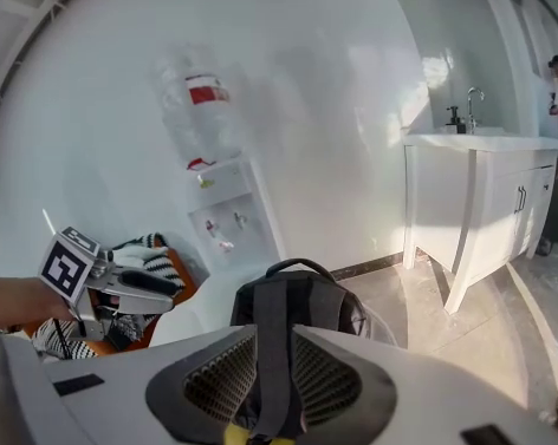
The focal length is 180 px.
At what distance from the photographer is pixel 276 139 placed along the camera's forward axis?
2.566 ft

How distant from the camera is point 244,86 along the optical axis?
690mm

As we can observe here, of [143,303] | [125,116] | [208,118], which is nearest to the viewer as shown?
[143,303]

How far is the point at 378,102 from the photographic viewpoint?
2.371ft

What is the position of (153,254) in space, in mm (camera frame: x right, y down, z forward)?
(-649, 156, 792)

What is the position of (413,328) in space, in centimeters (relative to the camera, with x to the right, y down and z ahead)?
(67.7, 51.6, 68.1)

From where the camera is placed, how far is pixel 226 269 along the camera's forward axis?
2.176ft

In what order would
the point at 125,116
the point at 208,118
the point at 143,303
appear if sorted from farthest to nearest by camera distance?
the point at 125,116, the point at 208,118, the point at 143,303

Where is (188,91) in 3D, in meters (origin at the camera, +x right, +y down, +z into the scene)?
(-0.282, -0.423, 0.466)

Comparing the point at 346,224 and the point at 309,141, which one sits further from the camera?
the point at 346,224

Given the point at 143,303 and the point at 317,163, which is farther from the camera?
the point at 317,163

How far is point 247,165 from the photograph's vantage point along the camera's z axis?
0.535 metres

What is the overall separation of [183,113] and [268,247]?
21.44 inches

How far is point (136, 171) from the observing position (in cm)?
79.2

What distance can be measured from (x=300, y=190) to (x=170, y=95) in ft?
2.185

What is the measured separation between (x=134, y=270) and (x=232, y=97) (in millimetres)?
790

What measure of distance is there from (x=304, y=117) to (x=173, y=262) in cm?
99.4

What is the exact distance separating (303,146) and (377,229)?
0.618m

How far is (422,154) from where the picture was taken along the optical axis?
0.691 m

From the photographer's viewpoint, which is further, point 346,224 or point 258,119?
point 346,224

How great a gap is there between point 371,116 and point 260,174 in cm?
60.9

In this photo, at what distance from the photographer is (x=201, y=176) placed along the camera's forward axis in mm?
533

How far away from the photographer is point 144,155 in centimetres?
76.6
